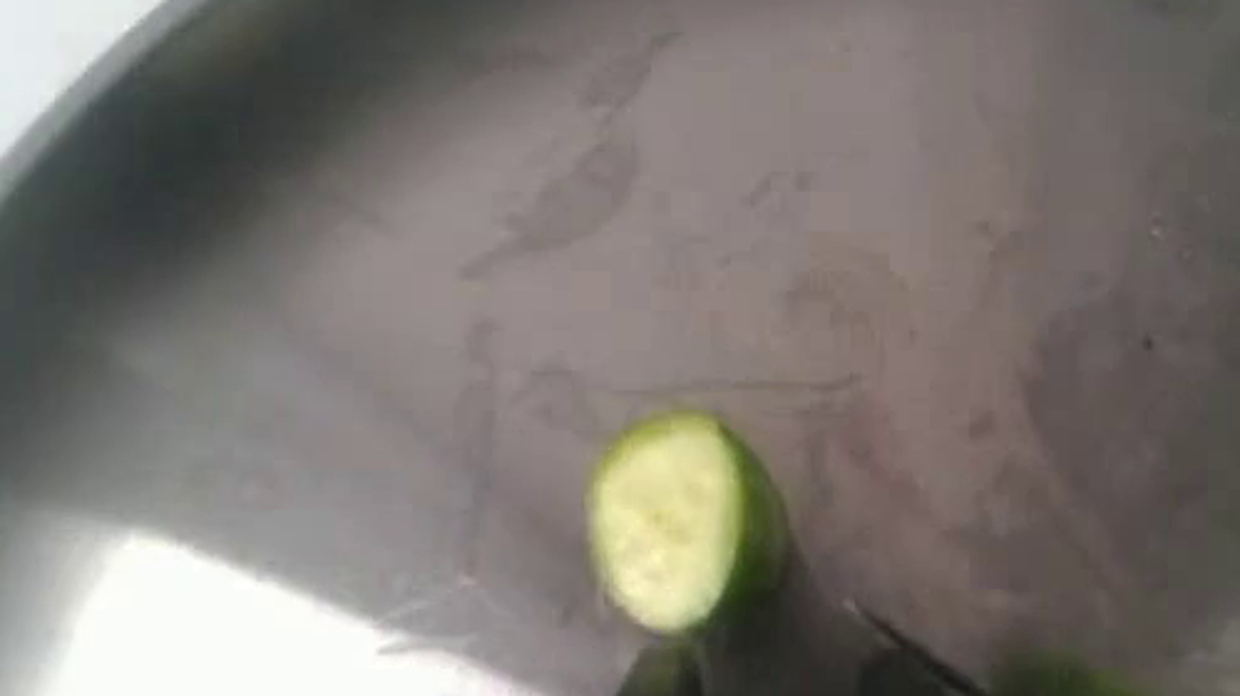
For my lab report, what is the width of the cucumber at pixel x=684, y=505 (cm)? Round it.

2

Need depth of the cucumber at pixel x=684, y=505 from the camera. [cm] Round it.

12

